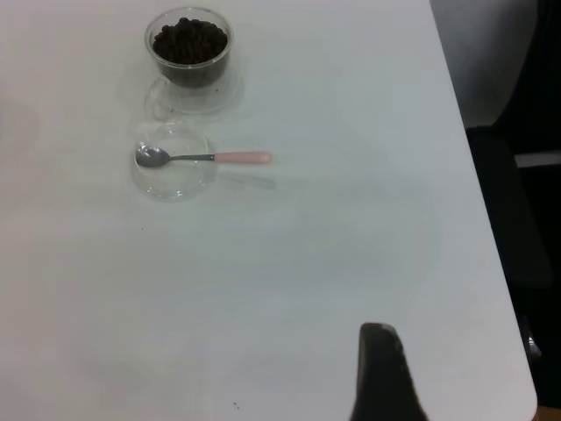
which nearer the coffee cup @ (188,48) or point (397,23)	coffee cup @ (188,48)
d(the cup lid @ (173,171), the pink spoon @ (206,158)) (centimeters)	3.5
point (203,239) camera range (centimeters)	50.4
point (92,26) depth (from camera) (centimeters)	62.2
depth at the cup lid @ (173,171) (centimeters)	53.4
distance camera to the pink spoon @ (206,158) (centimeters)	54.3
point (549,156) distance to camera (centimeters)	84.3
